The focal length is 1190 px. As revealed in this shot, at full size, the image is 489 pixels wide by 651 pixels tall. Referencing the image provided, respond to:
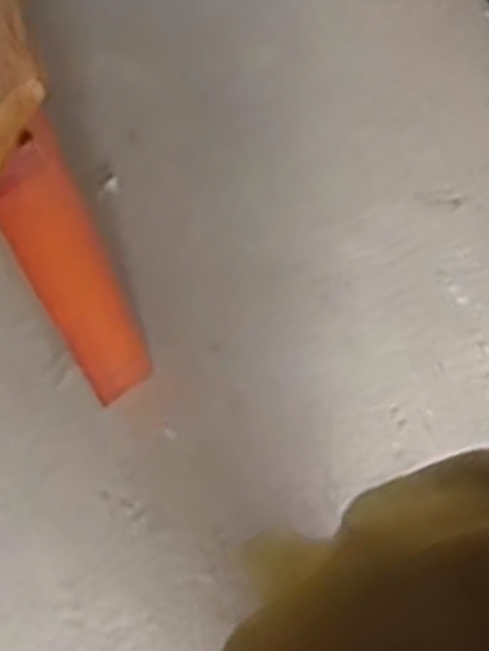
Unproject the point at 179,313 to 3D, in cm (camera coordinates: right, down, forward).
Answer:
(-8.4, -1.5, 155.9)

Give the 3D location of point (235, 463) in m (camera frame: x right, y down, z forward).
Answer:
(-0.011, 0.173, 1.483)

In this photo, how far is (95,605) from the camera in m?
1.425

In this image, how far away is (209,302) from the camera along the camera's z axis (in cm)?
156.7

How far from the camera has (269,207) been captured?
160.2 centimetres

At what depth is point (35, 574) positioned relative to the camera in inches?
57.08

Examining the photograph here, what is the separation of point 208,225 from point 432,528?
3.917 feet

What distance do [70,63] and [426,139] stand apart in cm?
52.7

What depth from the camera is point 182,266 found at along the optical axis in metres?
1.586

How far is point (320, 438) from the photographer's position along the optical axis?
1.486 meters

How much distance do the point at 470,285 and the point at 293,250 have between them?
9.36 inches

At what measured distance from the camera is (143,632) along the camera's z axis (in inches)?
55.13

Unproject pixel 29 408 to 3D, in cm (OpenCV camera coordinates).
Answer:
(-26.9, 10.5, 150.3)

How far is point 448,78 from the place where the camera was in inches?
64.40

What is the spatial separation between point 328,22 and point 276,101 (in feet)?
0.460

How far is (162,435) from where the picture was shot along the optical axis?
4.926 feet
